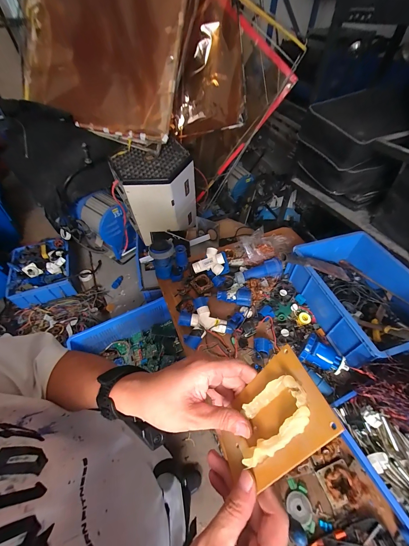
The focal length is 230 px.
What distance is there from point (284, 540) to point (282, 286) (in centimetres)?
88.3

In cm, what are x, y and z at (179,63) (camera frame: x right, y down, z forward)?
(-14.4, -121.6, 131.7)

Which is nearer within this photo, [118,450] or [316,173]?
[118,450]

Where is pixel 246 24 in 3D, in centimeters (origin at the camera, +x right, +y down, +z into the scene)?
(33.3, -196.3, 179.3)

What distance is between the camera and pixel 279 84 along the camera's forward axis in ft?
4.842

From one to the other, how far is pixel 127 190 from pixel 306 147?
3.207 feet

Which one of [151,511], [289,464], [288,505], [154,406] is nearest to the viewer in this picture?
[289,464]

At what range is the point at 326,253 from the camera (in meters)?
1.013

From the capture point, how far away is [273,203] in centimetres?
181.3

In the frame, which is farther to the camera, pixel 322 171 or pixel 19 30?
pixel 19 30

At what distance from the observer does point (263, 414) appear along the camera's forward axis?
21.0cm

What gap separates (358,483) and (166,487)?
509 mm

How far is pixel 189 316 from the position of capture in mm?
901

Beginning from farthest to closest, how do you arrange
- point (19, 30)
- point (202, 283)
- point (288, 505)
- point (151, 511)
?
point (19, 30), point (202, 283), point (288, 505), point (151, 511)

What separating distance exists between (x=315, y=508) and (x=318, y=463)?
4.07 inches

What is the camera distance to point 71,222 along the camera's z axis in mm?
1788

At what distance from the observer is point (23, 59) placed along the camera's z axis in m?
1.485

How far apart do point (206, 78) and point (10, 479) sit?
198.4 centimetres

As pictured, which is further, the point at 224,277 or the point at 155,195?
the point at 155,195

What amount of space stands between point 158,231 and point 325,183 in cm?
107.8

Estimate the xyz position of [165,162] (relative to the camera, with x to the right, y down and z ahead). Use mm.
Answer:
(-234, -657, 1349)

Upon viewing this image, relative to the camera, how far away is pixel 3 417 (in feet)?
0.779

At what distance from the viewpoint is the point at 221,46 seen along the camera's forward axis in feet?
5.026
